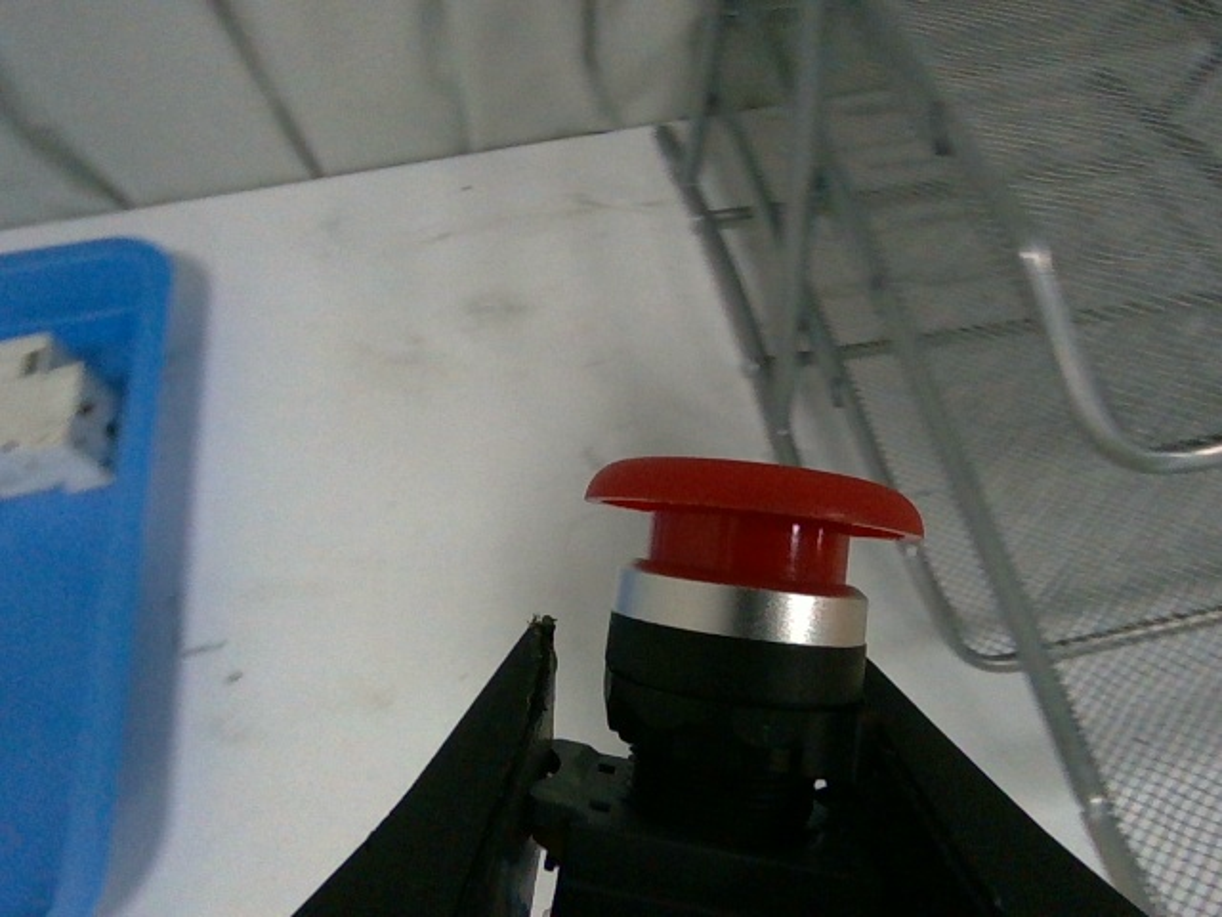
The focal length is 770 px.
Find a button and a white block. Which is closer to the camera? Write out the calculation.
Button: pixel (755, 554), depth ≈ 7.7 cm
White block: pixel (39, 411), depth ≈ 31.6 cm
Depths: 7.7 < 31.6
Answer: button
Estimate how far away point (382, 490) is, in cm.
34.0
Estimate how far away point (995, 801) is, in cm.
7.0
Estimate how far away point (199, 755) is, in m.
0.29
